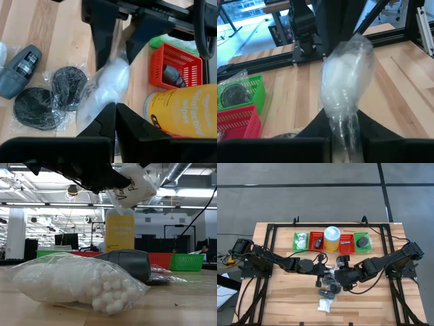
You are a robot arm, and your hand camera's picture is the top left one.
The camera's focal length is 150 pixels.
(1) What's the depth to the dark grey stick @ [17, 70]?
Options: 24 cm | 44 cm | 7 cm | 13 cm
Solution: 24 cm
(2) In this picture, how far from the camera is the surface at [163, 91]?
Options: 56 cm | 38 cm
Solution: 38 cm
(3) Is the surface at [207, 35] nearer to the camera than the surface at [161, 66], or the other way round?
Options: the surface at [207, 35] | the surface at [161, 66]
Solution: the surface at [207, 35]
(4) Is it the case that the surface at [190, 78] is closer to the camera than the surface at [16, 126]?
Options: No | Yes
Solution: No
